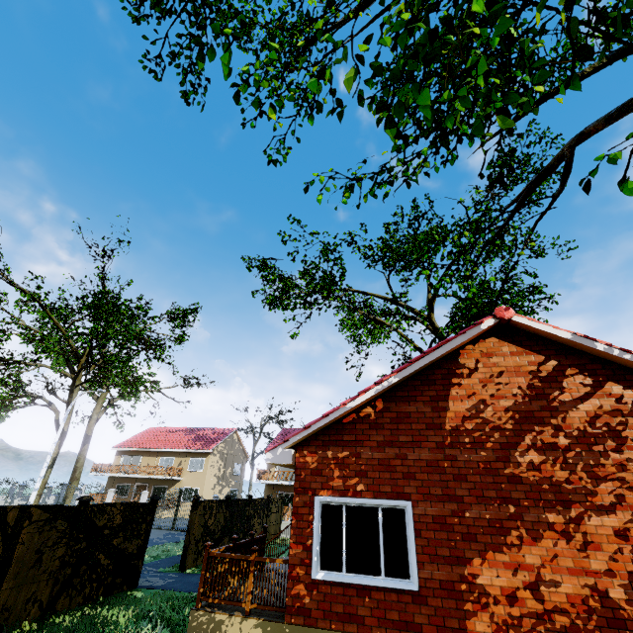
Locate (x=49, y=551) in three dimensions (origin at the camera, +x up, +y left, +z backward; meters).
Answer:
(-5.84, 6.63, -7.87)

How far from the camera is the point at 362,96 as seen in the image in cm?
564

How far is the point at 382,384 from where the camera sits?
741 cm

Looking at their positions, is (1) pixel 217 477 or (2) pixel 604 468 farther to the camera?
(1) pixel 217 477

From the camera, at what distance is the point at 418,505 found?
6.37 metres

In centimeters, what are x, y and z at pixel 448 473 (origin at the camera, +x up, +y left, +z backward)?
(-323, -272, -652)

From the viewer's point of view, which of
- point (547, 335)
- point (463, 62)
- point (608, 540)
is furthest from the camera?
point (547, 335)

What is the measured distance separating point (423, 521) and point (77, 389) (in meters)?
32.6

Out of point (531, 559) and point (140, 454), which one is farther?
point (140, 454)

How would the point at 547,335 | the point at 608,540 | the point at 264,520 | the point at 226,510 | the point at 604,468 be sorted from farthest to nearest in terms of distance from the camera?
the point at 264,520 > the point at 226,510 > the point at 547,335 > the point at 604,468 > the point at 608,540

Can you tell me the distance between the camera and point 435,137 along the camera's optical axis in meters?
4.64

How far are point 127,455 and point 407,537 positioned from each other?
4316 cm

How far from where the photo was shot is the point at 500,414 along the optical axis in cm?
680

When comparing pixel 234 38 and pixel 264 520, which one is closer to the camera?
pixel 234 38

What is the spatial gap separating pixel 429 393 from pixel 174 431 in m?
44.0

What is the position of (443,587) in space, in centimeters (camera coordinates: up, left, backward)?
(-488, -229, -571)

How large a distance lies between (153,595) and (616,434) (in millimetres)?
12778

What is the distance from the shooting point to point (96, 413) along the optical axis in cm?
4019

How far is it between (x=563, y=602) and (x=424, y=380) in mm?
4246

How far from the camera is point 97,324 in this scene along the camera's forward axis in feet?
70.5

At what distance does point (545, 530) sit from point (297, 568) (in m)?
4.73

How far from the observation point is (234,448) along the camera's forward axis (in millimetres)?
42281

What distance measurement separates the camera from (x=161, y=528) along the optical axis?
24.5 meters
